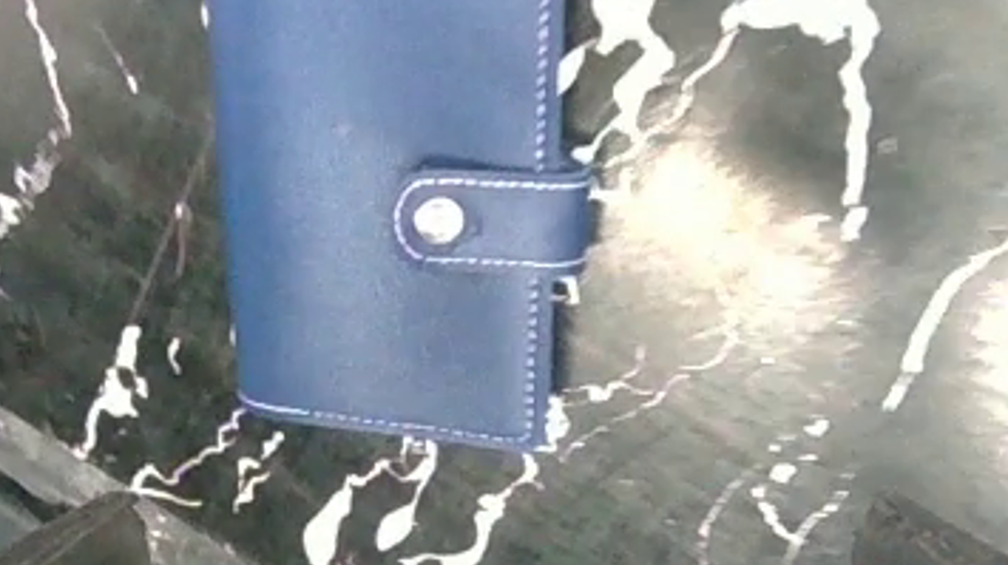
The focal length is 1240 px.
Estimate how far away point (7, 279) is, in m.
0.310
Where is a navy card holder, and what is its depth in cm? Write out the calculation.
Position in the image: (398, 177)
Edges: (221, 202), (586, 175)
Apparent size = sqrt((586 - 221)**2 + (202 - 175)**2) = 366 px
True size ~ 8.0 cm
Depth = focal length * true size / apparent size = 1240 * 8.0 / 366 = 27.1 cm
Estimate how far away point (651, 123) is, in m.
0.254
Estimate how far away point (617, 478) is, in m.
0.288
